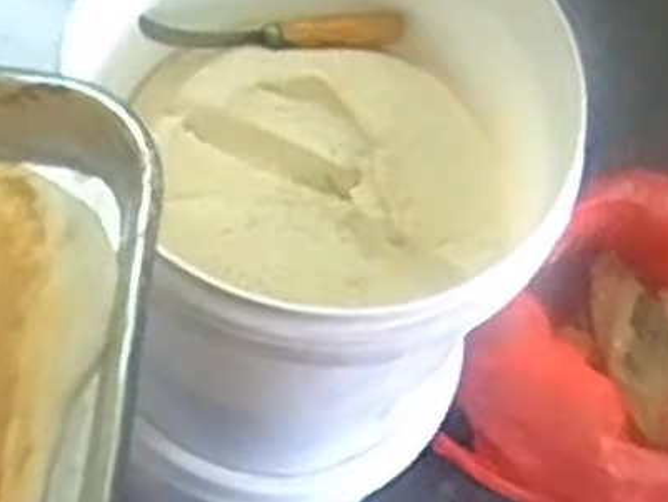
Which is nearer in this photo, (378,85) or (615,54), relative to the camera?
(378,85)

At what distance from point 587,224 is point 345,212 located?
0.46 metres

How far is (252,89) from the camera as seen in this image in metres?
0.84

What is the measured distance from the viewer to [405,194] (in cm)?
81.2

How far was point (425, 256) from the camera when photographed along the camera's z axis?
0.82m

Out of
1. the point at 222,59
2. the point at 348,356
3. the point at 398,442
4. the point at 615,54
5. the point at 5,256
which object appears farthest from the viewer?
the point at 615,54

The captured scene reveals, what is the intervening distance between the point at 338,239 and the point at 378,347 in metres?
0.18

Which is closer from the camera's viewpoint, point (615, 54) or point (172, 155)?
point (172, 155)

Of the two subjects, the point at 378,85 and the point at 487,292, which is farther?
the point at 378,85

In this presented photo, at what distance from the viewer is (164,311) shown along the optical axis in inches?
26.04

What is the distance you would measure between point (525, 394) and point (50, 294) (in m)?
0.81

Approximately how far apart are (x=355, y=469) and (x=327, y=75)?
30.6 centimetres

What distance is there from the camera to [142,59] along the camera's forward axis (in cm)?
85.4

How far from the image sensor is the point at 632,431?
45.96 inches

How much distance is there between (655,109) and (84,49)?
0.85 metres

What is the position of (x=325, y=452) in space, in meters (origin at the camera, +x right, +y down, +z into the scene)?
(-0.007, 0.147, 0.956)

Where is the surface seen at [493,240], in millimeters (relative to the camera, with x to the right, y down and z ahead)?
(102, -7, 838)

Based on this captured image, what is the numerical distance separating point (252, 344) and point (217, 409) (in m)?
0.19

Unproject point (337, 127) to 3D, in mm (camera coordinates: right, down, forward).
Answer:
(2, -81, 840)

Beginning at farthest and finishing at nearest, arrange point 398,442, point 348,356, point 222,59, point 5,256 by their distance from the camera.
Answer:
point 398,442
point 222,59
point 348,356
point 5,256

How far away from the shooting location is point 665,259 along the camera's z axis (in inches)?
48.70

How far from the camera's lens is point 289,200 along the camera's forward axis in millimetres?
870

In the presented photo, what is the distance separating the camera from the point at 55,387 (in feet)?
1.27
